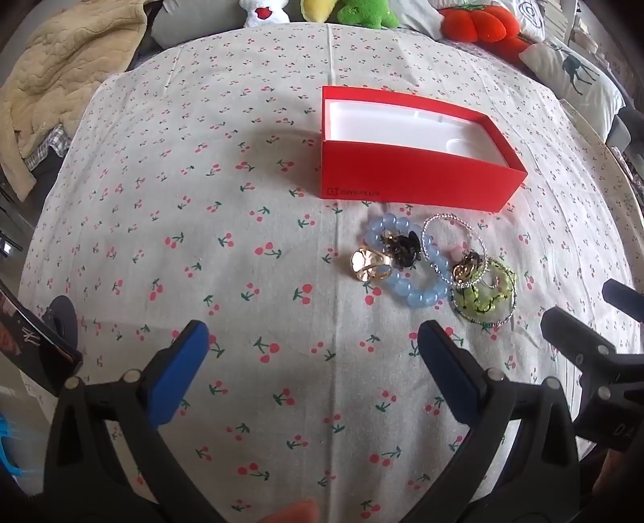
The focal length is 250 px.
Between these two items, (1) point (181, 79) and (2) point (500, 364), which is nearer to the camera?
(2) point (500, 364)

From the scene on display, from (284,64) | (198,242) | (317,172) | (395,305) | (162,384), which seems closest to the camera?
(162,384)

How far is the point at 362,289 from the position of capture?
0.520 ft

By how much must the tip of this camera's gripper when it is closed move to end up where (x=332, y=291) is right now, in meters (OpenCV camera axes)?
(0.014, -0.011, 0.027)

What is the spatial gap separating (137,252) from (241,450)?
172mm

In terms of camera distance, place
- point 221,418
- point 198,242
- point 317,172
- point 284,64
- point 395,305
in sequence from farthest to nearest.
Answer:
point 284,64 → point 317,172 → point 198,242 → point 395,305 → point 221,418

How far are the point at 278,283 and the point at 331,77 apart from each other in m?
0.295

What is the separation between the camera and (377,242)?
17.6 cm

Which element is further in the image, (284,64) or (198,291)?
(284,64)

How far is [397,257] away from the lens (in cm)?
16.9

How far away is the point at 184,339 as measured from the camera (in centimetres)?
8.5

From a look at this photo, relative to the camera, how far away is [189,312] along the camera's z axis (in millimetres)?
151

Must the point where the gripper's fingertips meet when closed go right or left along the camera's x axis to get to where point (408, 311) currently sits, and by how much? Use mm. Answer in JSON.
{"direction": "right", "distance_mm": 64}

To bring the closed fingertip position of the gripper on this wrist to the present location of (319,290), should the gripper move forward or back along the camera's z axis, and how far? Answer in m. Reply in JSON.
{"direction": "forward", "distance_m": 0.027}

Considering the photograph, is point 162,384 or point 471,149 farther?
point 471,149

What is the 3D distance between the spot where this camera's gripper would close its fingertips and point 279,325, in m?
0.026

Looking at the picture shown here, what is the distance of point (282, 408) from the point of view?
121 millimetres

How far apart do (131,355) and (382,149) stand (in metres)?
0.227

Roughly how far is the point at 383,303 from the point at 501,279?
0.355 feet

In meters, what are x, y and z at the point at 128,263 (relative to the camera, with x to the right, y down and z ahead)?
(-0.155, 0.008, 0.169)

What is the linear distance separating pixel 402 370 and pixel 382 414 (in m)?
0.029

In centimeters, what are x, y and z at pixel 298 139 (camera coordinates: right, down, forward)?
(-1.3, -11.1, 22.3)

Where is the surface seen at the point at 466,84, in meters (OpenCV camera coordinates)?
(0.283, -0.309, 0.305)

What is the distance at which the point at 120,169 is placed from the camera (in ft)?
0.736

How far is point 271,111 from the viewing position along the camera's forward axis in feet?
0.814

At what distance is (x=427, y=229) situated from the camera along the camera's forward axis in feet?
0.590

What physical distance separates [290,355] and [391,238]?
0.108m
